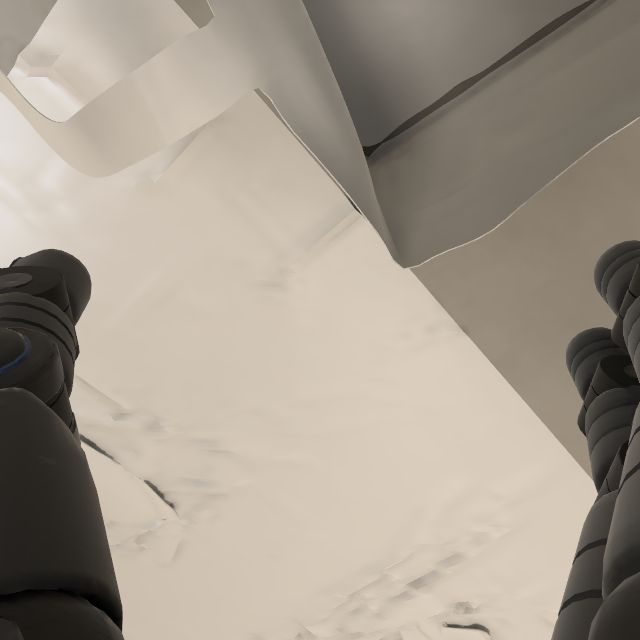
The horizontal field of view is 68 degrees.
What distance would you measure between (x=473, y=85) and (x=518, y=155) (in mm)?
165

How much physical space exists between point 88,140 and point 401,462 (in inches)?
17.40

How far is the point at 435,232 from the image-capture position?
220mm

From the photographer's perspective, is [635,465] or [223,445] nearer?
[635,465]

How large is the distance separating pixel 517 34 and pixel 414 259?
0.767 feet

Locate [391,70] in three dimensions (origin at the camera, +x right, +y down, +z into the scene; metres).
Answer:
(0.052, -0.182, 0.343)

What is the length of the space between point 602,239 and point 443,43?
20.9 cm

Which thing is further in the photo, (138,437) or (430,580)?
(430,580)

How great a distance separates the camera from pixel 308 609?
2.129 feet

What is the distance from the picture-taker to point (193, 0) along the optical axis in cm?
32.8

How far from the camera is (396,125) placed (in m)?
0.36

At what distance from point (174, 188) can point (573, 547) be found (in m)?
0.61

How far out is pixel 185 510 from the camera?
566 mm

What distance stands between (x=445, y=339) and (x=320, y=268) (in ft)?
0.45

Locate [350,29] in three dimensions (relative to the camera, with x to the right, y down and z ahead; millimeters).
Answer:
(21, -204, 330)

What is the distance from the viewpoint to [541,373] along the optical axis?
46.3cm

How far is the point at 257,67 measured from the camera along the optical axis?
0.573 feet

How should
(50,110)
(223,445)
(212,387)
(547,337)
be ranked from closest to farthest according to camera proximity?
1. (50,110)
2. (547,337)
3. (212,387)
4. (223,445)

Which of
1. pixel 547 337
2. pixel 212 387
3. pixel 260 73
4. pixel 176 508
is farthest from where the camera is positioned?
pixel 176 508

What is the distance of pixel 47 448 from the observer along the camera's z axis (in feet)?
0.24

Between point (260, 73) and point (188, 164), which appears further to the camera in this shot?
point (188, 164)

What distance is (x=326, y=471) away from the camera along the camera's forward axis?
1.743 feet

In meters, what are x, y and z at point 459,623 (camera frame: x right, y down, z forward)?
(0.194, 0.423, 0.654)
